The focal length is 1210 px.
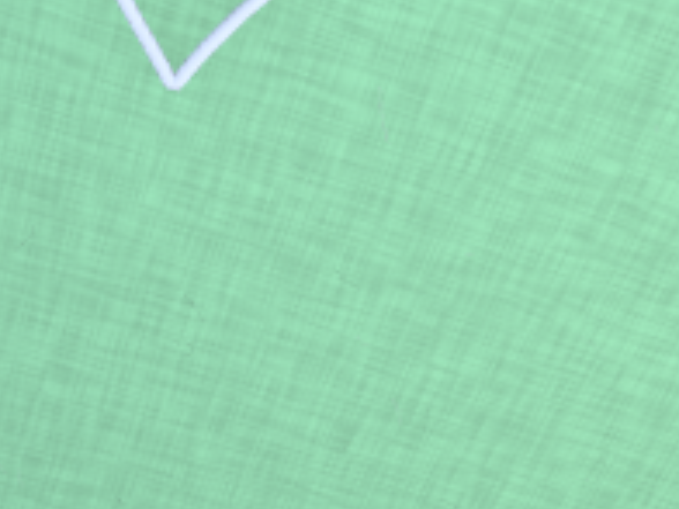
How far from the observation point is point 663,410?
399 millimetres

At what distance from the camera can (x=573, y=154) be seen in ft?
1.185

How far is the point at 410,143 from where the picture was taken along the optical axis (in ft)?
1.175

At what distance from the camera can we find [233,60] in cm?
34.6
